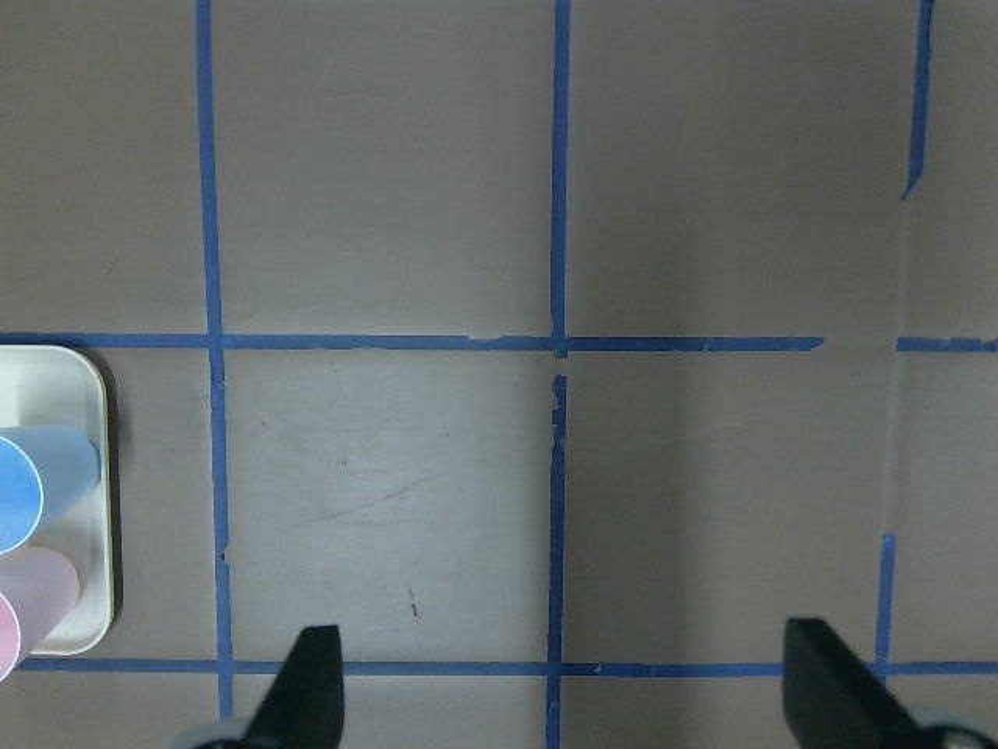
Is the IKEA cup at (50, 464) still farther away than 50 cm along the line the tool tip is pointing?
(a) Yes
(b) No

(b)

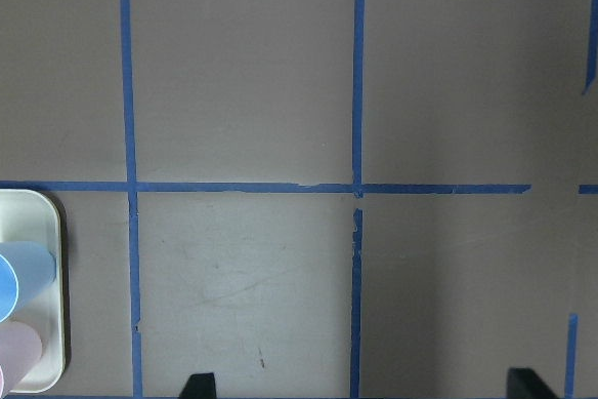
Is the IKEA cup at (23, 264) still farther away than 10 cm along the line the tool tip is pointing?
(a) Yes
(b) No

(a)

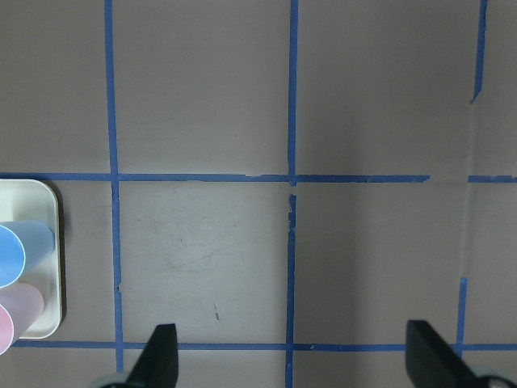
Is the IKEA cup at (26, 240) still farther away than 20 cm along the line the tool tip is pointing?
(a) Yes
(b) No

(a)

